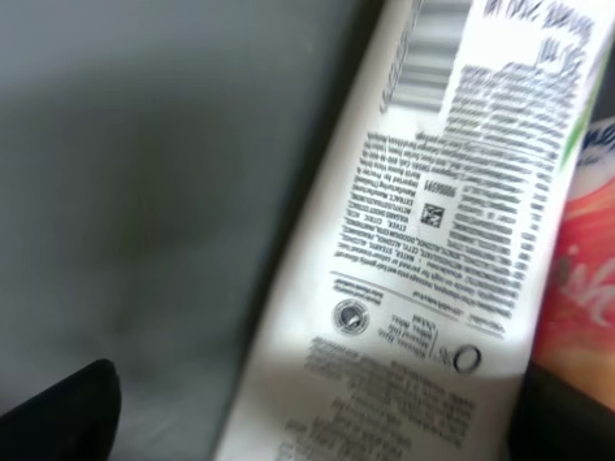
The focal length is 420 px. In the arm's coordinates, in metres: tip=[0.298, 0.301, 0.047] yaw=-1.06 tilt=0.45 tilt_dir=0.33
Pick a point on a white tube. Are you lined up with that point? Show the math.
White tube: at (386, 368)
Going straight down, the gripper lands at: (301, 384)
Error right in the image ~ 0.016 m
Error up in the image ~ 0.007 m
Image right, in the arm's axes = (cos(yaw), sin(yaw)) = (cos(-1.06), sin(-1.06)) = (0.489, -0.872)
Image up, in the arm's axes = (-sin(yaw), cos(yaw)) = (0.872, 0.489)
Move = error right * image right + error up * image up = 0.016 * (0.489, -0.872) + 0.007 * (0.872, 0.489) = (0.014, -0.011) m
Goal = tip + move = (0.298, 0.301) + (0.014, -0.011) = (0.312, 0.290) m
Distance to move = sqrt(0.014**2 + (-0.011)**2) = 0.018 m
Lined up (within 0.02 m)? 0.018 < 0.02, so yes
